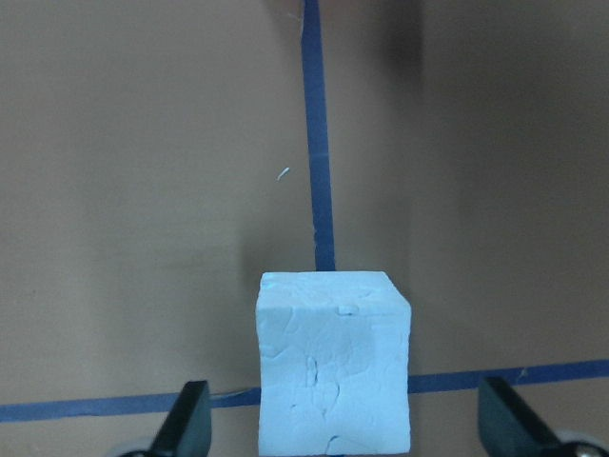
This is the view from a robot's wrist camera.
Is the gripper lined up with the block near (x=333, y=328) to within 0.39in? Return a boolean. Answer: false
